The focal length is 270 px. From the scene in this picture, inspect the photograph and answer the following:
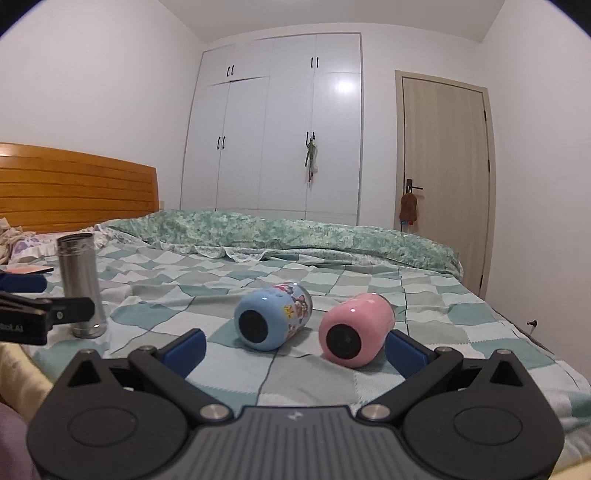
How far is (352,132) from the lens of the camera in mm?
2122

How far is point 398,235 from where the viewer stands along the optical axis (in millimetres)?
1167

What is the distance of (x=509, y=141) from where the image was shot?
159.6 cm

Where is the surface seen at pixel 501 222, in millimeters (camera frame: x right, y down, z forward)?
(1734, -373, 1846)

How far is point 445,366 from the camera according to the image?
0.243 ft

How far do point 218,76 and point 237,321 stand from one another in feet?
9.676

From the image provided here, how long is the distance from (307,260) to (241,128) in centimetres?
191.5

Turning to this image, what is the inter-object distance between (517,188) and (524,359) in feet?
6.726

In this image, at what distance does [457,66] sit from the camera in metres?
1.769

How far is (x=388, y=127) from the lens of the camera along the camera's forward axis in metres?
2.048

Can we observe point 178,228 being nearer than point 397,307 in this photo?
No

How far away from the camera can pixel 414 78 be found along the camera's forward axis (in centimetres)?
190.7

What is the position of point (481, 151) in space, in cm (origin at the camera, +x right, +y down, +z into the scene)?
(162.0, -101.5, 187.9)

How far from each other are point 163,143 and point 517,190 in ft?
10.102

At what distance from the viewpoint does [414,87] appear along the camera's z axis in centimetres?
192.5

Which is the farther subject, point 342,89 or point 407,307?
point 342,89

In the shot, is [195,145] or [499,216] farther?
[195,145]

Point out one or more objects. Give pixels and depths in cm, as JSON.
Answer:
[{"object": "pink cup", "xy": [355, 334], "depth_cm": 31.1}, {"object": "rolled green quilt", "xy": [281, 227], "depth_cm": 121.6}, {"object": "wooden headboard", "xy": [74, 188], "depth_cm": 125.7}, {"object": "checked bedspread", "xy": [425, 295], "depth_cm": 62.7}, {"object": "blue cup", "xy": [272, 318], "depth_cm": 34.5}]
